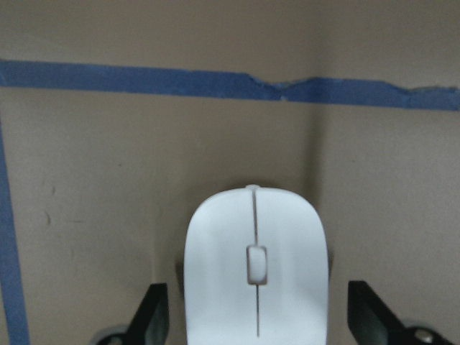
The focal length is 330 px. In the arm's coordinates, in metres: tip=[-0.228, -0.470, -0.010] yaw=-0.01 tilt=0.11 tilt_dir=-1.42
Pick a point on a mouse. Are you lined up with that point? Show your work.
Mouse: pixel (256, 274)
Where the gripper would land: (256, 292)
Gap right in the image: about -0.002 m
Gap up in the image: about 0.025 m
Image right, in the arm's axes = (cos(yaw), sin(yaw)) = (cos(-0.01), sin(-0.01)) = (1.000, -0.010)
Image up, in the arm's axes = (-sin(yaw), cos(yaw)) = (0.010, 1.000)
Move = gap right * image right + gap up * image up = -0.002 * (1.000, -0.010) + 0.025 * (0.010, 1.000) = (-0.002, 0.025) m
Target = tip + move = (-0.228, -0.470) + (-0.002, 0.025) = (-0.230, -0.445) m
Distance to move = sqrt((-0.002)^2 + 0.025^2) = 0.025 m
Lined up (within 0.02 m)? 0.025 >= 0.02, so no
